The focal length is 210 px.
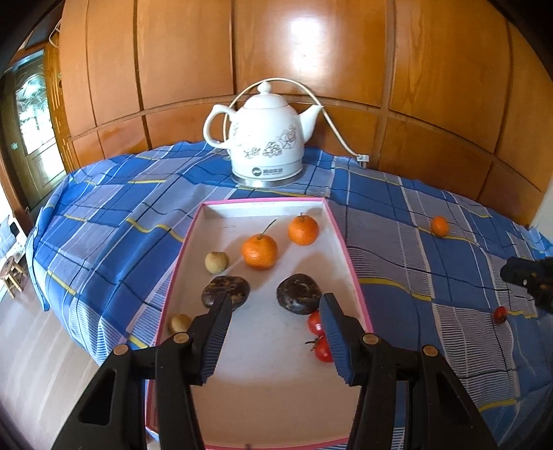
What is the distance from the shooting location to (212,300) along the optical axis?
0.181 metres

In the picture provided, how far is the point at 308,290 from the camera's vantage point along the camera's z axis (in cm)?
19.7

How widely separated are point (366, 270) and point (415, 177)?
42.1 cm

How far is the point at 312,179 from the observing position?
417 mm

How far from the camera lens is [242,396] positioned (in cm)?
14.4

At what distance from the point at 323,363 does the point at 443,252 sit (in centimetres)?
27.7

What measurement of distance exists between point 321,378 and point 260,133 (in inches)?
14.07

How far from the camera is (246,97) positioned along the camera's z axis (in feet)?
1.538

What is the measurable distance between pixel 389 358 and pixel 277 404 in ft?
0.417

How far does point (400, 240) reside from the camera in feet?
0.954

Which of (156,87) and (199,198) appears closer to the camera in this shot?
(199,198)

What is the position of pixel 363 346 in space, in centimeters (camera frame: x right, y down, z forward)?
(3.5, 4.1, 7.1)

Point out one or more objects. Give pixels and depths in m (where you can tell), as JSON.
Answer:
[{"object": "white ceramic kettle", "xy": [265, 145], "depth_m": 0.339}, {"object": "small red tomato", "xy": [500, 314]}]

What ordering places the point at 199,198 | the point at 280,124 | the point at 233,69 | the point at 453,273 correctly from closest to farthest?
the point at 453,273, the point at 280,124, the point at 199,198, the point at 233,69

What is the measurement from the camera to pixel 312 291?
19.6cm

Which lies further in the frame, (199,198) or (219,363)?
(199,198)

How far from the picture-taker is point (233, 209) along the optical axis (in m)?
0.315

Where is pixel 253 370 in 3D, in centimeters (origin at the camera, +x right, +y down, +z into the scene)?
(-1.9, 11.4, 16.2)
